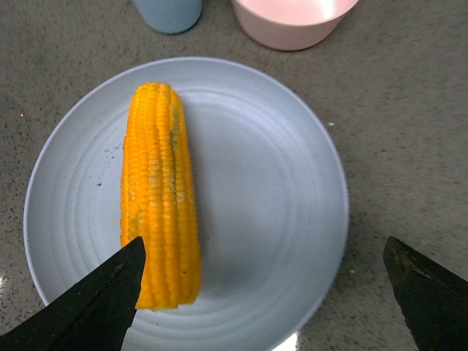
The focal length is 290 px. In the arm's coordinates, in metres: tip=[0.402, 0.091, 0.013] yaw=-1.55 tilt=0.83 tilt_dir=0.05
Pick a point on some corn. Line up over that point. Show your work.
Corn: at (159, 193)
Going straight down, the gripper lands at: (249, 257)
Error right in the image ≈ -0.055 m
Error up in the image ≈ 0.035 m
Image right, in the arm's axes = (cos(yaw), sin(yaw)) = (cos(-1.55), sin(-1.55)) = (0.021, -1.000)
Image up, in the arm's axes = (-sin(yaw), cos(yaw)) = (1.000, 0.021)
Move = error right · image right + error up · image up = -0.055 · (0.021, -1.000) + 0.035 · (1.000, 0.021) = (0.034, 0.056) m
New position = tip + move = (0.402, 0.091) + (0.034, 0.056) = (0.436, 0.147) m
Length of the move = √(0.034² + 0.056²) = 0.066 m
Lined up before the move (within 0.02 m)? 0.066 ≥ 0.02, so no
